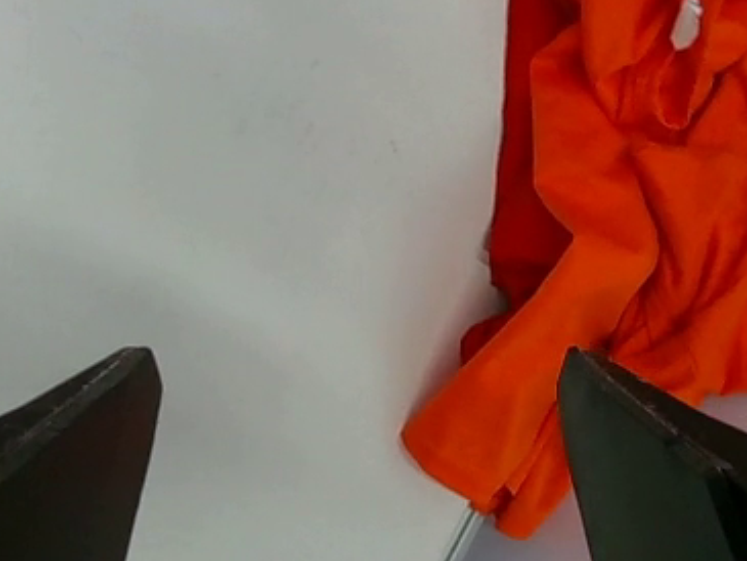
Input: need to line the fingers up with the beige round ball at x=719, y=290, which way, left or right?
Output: I can't tell, because I don't see any beige round ball.
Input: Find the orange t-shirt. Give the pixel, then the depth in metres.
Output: x=668, y=173, 0.462 meters
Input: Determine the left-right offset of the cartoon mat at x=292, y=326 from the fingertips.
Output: I don't see the cartoon mat anywhere in the frame.
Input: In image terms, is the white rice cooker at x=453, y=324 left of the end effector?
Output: I'd need a view that shows the white rice cooker, and this one doesn't.
